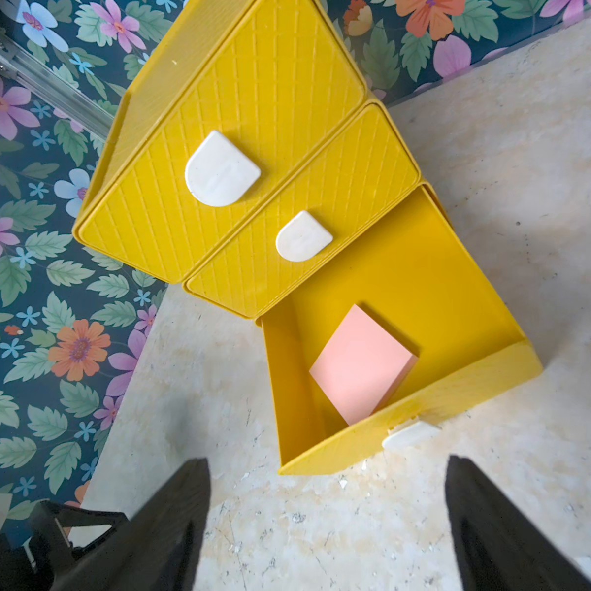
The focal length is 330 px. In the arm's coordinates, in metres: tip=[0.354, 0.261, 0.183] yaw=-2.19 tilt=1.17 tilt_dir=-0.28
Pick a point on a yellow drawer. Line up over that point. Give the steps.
Yellow drawer: at (238, 152)
Spot straight below the gripper: (490, 505)
Offset right in the picture ≈ -0.039 m
Offset up in the picture ≈ 0.149 m
Picture right, in the arm's axes = (cos(yaw), sin(yaw)) = (cos(-2.19), sin(-2.19)) = (-0.580, -0.814)
Picture up, in the arm's axes = (-sin(yaw), cos(yaw)) = (0.814, -0.580)
Move = offset right × picture right + offset up × picture up = -0.039 × (-0.580, -0.814) + 0.149 × (0.814, -0.580) = (0.144, -0.055) m
Goal = tip + move = (0.354, 0.261) + (0.144, -0.055) = (0.498, 0.206) m
Length of the move = √(0.144² + (-0.055)²) = 0.154 m
Lined up already (within 0.02 m)? 0.154 ≥ 0.02, so no
